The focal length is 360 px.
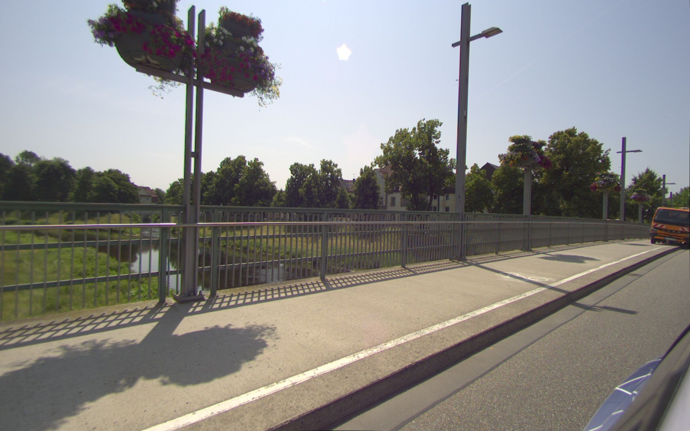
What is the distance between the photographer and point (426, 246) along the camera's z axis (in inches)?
351

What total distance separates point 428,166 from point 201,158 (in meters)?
57.0

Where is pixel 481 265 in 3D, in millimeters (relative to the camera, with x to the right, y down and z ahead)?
(3485, 1302, 8850)

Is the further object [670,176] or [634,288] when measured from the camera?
[670,176]

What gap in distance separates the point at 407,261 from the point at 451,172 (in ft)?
179

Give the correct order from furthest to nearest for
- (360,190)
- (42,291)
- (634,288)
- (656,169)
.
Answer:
(360,190) → (656,169) → (42,291) → (634,288)

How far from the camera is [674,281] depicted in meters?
8.44

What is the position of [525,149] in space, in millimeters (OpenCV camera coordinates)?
(6562, -2127, 12655)

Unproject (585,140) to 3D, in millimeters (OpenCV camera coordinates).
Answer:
(35485, -9819, 51536)

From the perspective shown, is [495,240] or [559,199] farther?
[559,199]

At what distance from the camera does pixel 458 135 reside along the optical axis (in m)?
10.0

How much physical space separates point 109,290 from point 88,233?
28232 millimetres

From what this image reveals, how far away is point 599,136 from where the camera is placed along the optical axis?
49.9 metres

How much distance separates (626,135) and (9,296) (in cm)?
4514

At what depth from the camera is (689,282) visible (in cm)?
813

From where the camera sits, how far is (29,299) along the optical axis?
26086mm

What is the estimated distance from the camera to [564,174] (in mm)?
53736

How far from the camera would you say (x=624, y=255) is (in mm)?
12295

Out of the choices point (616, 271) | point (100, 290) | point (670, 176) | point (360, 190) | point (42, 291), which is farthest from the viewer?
point (360, 190)

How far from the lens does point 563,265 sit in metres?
9.37

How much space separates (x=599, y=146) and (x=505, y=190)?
44.5ft

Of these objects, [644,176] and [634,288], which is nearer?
[634,288]

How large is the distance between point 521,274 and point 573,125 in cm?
5854
